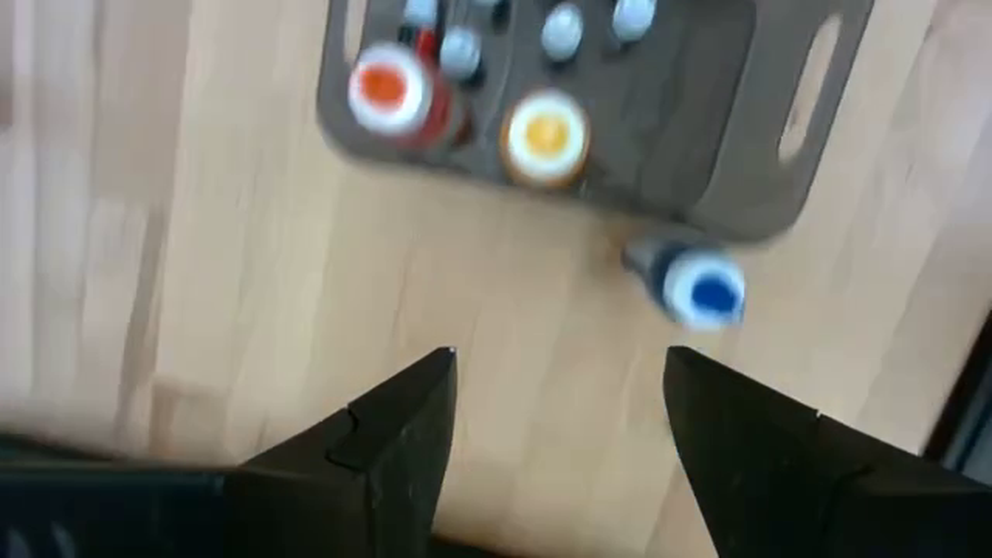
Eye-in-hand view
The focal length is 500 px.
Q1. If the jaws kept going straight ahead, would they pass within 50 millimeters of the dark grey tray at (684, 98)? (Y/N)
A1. N

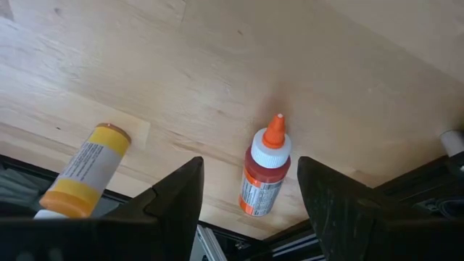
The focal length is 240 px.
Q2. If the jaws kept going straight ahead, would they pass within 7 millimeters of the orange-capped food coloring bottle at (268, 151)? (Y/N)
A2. N

